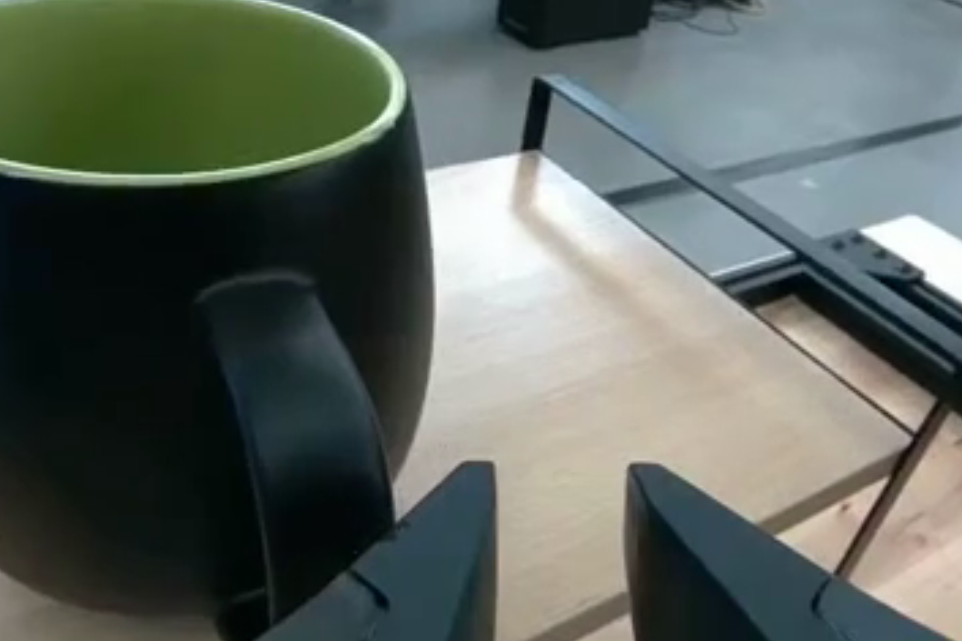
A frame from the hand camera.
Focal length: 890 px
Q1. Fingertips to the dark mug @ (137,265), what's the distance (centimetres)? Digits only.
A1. 7.0

